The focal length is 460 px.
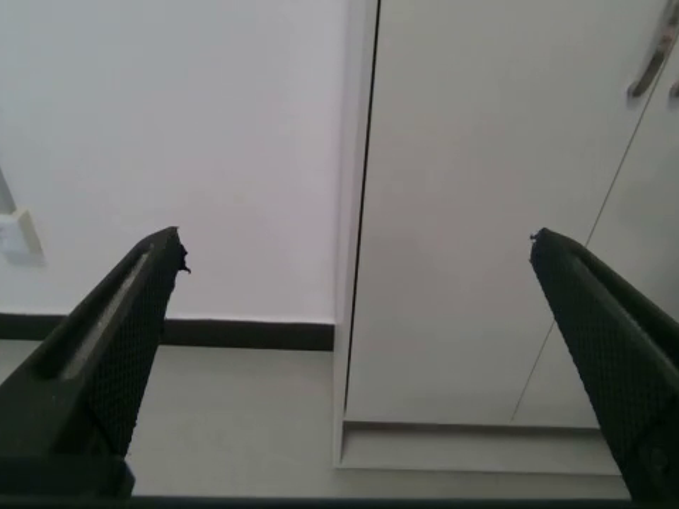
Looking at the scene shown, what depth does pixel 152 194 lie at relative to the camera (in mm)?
813

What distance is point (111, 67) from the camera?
70.1 centimetres

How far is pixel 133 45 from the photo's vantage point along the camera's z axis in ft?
2.26

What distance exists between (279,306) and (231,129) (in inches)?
14.92

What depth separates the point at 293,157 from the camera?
0.79 meters

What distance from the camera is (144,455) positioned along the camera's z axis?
0.81m

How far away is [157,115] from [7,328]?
608mm

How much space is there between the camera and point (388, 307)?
599 millimetres

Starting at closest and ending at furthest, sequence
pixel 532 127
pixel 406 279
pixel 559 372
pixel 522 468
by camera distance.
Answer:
pixel 532 127
pixel 406 279
pixel 559 372
pixel 522 468

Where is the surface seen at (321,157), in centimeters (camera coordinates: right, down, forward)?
(-3.3, -16.6, 78.8)

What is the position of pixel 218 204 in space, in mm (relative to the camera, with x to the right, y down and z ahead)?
(-224, -92, 828)

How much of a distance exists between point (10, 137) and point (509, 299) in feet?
2.74

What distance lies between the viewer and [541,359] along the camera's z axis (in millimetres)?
673

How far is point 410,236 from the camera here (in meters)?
0.54

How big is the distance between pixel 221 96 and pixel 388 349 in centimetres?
47.5

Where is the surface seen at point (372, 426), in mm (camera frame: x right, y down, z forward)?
(60, 326, 866)

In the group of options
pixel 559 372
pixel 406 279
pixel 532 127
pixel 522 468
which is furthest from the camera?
pixel 522 468

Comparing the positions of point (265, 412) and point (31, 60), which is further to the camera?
point (265, 412)

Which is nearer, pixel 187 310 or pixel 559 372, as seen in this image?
pixel 559 372

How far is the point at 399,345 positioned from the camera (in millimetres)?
639

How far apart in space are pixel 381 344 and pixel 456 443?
36.2 cm

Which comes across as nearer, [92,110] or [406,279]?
[406,279]

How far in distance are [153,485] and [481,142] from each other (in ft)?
2.41
